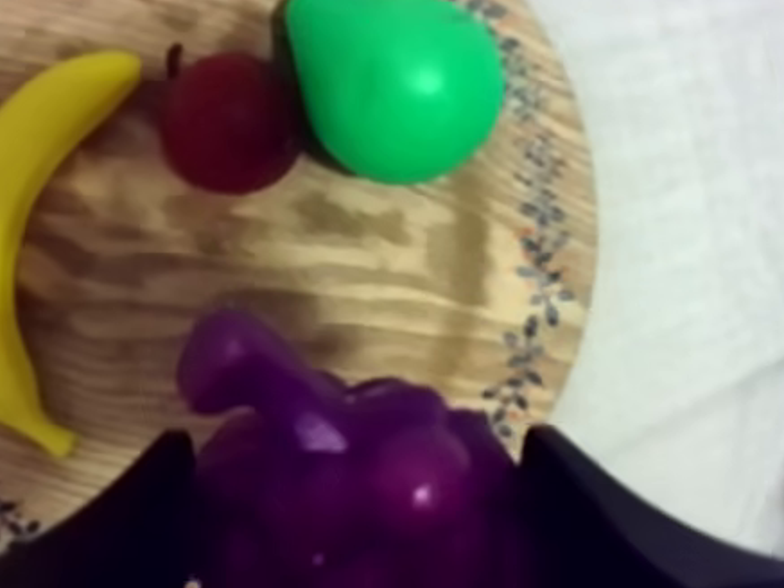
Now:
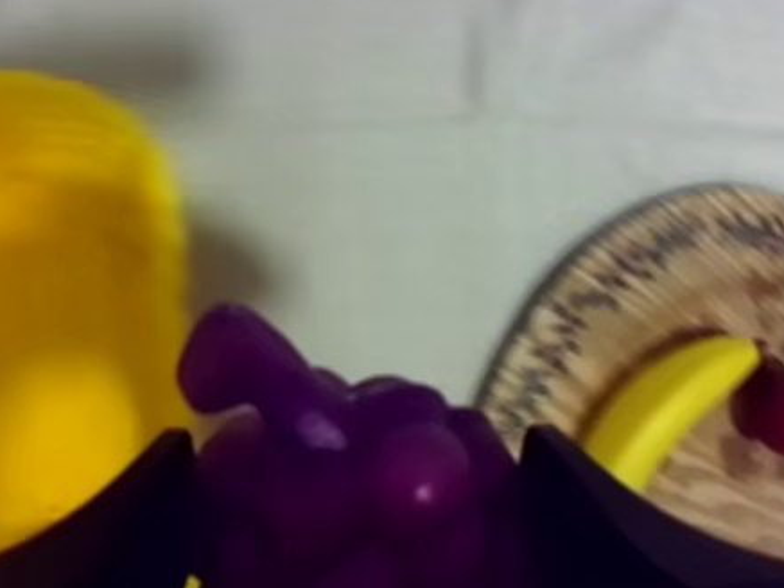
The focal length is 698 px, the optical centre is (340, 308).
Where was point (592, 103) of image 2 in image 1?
out of view
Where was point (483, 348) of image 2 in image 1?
out of view
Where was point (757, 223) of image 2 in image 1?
out of view
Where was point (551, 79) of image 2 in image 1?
out of view
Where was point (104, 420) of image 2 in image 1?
out of view
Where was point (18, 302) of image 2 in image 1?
out of view
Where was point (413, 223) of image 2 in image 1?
out of view
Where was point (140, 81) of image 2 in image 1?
out of view
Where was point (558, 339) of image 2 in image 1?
out of view
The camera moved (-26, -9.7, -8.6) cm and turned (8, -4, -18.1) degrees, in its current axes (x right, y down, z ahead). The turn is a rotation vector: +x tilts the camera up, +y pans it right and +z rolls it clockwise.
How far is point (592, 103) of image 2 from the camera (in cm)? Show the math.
Match in image 1: out of view, so can't triangulate
Depth by eye ≈ 33.2 cm
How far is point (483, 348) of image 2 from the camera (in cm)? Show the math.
Match in image 1: out of view, so can't triangulate
Depth by eye ≈ 34.2 cm
